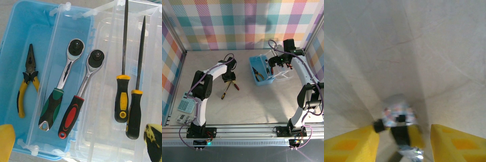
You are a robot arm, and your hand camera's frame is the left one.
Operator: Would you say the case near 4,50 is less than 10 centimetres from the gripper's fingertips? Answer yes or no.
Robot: No.
